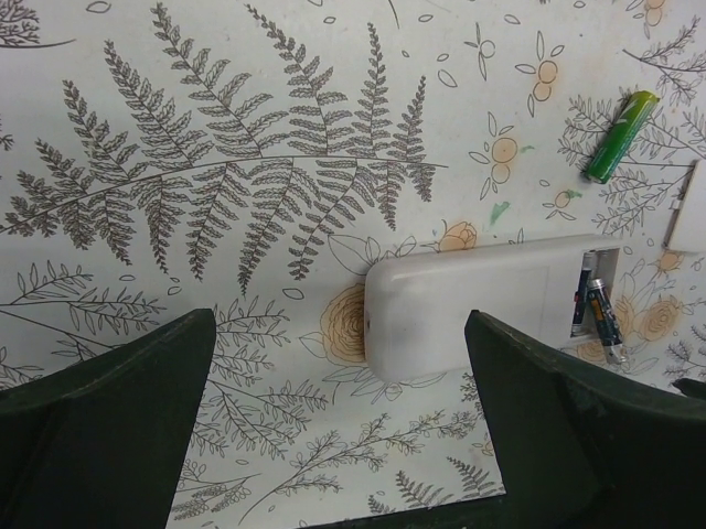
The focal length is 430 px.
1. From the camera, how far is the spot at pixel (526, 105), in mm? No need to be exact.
~184mm
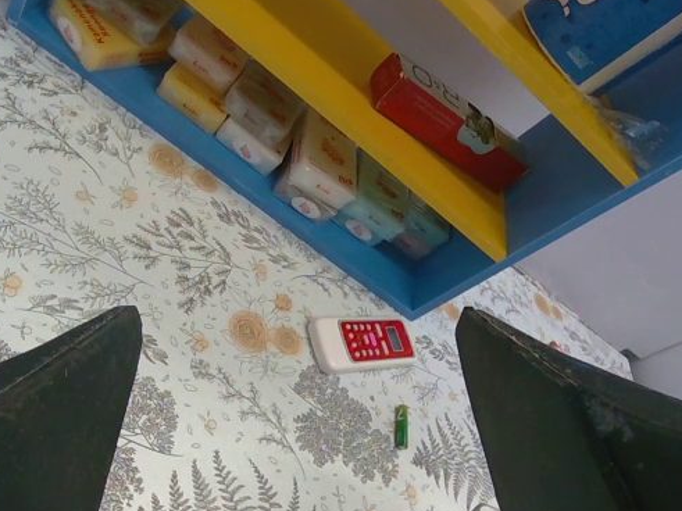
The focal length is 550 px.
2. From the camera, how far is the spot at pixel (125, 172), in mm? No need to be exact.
~468mm
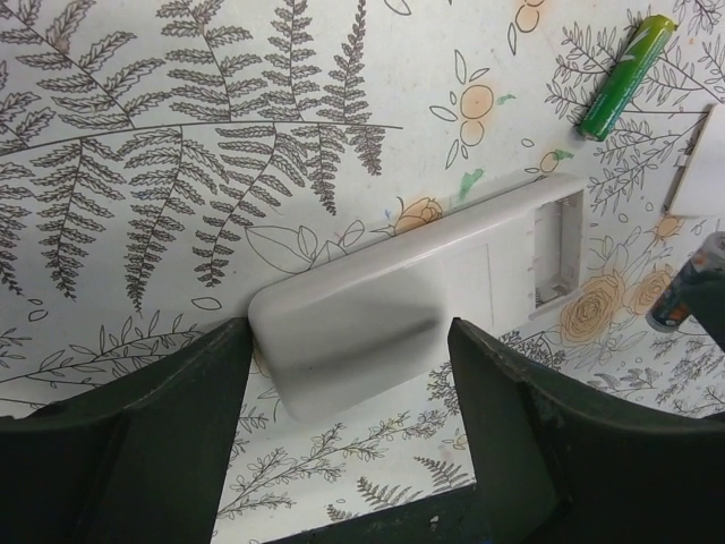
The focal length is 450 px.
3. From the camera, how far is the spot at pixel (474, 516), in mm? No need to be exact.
~269mm
